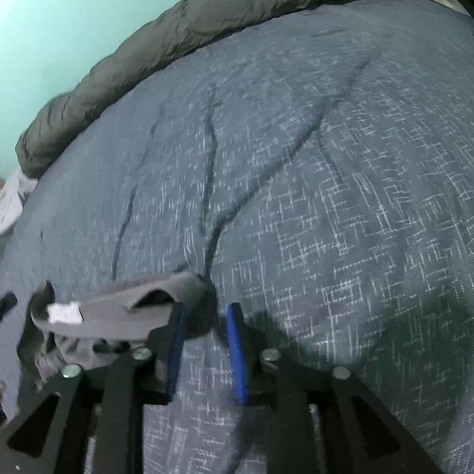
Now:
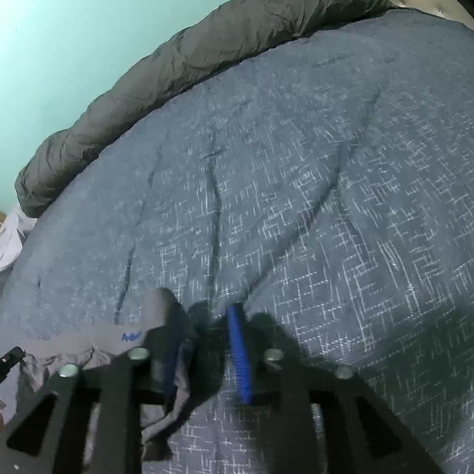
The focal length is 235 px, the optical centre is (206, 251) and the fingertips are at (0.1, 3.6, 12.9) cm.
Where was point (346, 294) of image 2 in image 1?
[322, 209]
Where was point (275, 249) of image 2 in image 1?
[262, 174]
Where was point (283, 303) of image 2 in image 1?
[267, 216]
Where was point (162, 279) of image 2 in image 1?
[161, 208]
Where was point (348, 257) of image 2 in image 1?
[324, 180]
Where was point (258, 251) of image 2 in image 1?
[246, 176]
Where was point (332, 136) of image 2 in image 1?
[318, 91]
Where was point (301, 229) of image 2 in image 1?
[284, 159]
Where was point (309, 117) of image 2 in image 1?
[301, 77]
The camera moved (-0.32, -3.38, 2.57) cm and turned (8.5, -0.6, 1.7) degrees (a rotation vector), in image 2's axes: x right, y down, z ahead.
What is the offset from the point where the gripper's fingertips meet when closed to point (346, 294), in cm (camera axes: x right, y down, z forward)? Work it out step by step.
Same point in image 1: (322, 209)
Lens distortion: too large to triangulate
Depth: about 11.5 cm
Right of the camera: about 8.0 cm
Down from the camera: about 2.4 cm
Offset = (right, down, depth) - fingertips = (8.0, 2.4, 11.5) - (0.1, 3.6, 12.9) = (7.9, -1.2, -1.4) cm
Would closing now pinch that exact spot? no
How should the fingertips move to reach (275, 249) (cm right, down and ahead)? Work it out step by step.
Same point in image 1: (262, 174)
Lens distortion: too large to triangulate
Depth: about 15.6 cm
Right of the camera = (x - centre x) * depth / focal length = (275 - 206) * 15.6 / 235 = 4.6 cm
Down from the camera = (y - centre y) * depth / focal length = (249 - 251) * 15.6 / 235 = -0.1 cm
Offset = (right, down, depth) - fingertips = (4.6, -0.1, 15.6) - (0.1, 3.6, 12.9) = (4.5, -3.7, 2.7) cm
Would closing now pinch that exact spot? no
